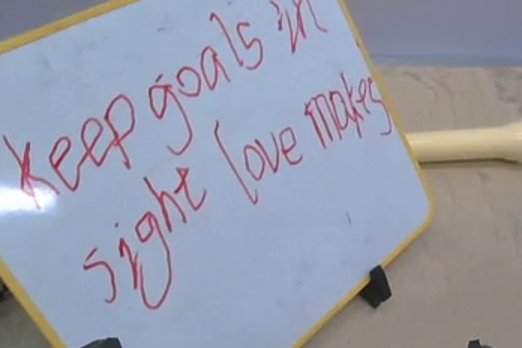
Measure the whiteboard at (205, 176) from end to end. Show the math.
Physical span: about 27.8 cm
Opposite edges: (83, 12), (318, 326)
Span in the image = sqrt((318 - 83)^2 + (326 - 12)^2) = 392 px
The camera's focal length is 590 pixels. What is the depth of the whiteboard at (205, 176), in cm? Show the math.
Distance from the camera = focal length * physical span / span in the image = 590 * 27.8 / 392 = 41.8 cm
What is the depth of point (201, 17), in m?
0.419
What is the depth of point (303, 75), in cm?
47.4
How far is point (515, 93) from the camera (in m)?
0.756
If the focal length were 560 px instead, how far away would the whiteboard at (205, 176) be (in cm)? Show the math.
Distance from the camera = focal length * physical span / span in the image = 560 * 27.8 / 392 = 39.7 cm
